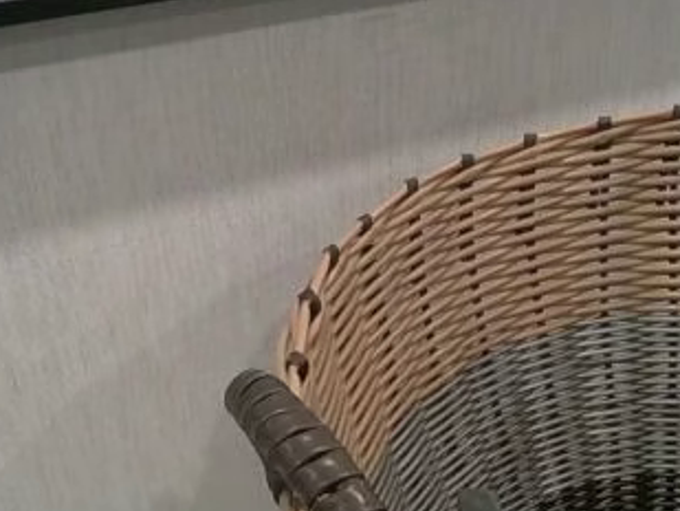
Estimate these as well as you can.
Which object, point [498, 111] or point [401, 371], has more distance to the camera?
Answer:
point [498, 111]
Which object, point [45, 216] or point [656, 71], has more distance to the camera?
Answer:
point [656, 71]
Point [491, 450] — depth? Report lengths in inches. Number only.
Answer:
20.4
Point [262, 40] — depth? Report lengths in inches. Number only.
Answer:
18.9
